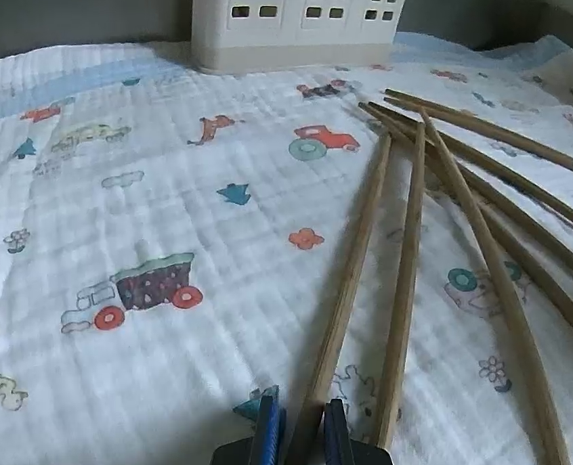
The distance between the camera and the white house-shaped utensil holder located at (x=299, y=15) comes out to 31.1 centimeters.
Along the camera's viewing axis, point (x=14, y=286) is 14.7 centimeters out.
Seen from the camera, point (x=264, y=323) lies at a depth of 14.6 centimeters.
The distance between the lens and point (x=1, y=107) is 27.0 centimeters.
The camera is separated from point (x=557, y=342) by 14.9 centimeters.
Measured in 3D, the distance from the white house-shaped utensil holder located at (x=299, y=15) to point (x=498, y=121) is 18.6 centimeters.
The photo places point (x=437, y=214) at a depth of 20.2 centimeters.
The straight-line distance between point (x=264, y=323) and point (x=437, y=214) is 10.9 centimeters.
